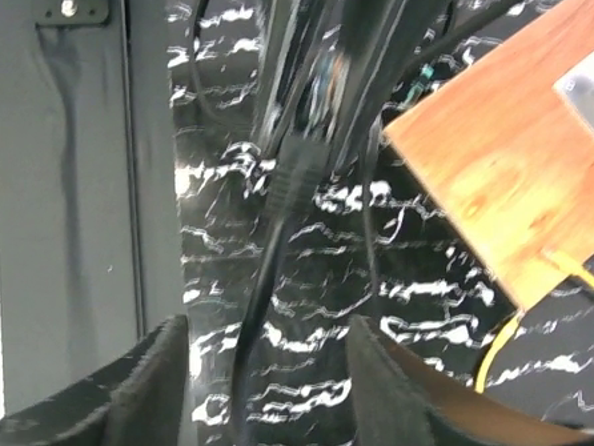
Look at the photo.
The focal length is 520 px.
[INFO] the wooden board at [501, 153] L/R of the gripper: right
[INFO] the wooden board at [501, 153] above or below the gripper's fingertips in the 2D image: above
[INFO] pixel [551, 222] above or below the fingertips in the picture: above
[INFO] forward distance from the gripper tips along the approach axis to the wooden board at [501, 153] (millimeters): 327
